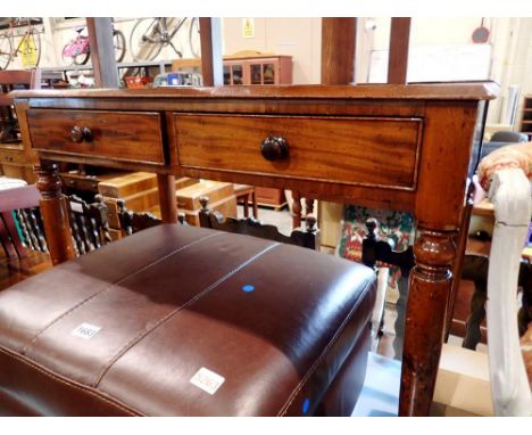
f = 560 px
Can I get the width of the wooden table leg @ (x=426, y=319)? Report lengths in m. ~0.06 m
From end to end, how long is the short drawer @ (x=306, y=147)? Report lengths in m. ~0.40 m
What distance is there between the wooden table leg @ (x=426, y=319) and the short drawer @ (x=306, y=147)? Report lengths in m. ~0.34 m
